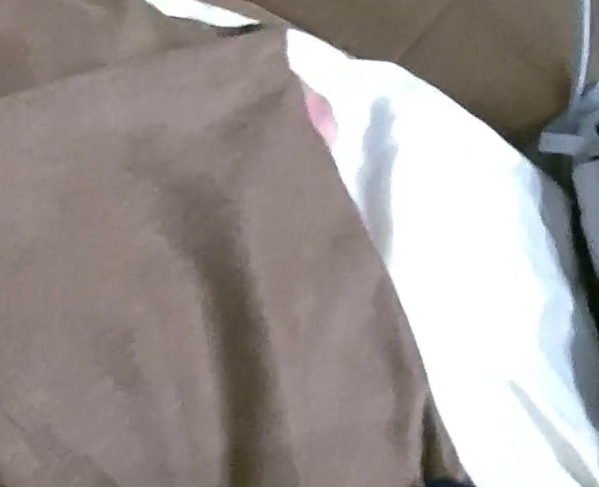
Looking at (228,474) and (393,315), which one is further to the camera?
(393,315)

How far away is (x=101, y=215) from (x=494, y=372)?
6.61 inches

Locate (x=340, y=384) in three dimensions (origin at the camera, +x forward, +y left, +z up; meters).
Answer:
(0.196, -0.012, -0.042)

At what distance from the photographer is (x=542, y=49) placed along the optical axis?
393 mm

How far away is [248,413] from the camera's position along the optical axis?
0.17 meters

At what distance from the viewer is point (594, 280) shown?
14.54 inches

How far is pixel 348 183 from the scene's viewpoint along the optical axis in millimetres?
275

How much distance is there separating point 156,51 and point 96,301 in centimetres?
11.7

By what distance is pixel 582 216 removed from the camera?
1.302 feet

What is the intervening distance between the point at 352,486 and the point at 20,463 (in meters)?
0.09

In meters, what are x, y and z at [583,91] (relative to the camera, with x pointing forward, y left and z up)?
(0.414, -0.193, 0.113)

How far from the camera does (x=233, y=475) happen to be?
15.8 centimetres

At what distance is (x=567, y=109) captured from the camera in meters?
0.42

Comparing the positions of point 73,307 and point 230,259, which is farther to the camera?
point 230,259

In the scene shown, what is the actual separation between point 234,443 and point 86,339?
0.153 feet

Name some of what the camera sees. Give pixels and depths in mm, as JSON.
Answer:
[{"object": "brown T-shirt", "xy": [83, 307], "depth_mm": 163}]

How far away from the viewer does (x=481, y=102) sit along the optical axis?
0.43 m

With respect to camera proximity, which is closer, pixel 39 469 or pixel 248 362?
pixel 39 469
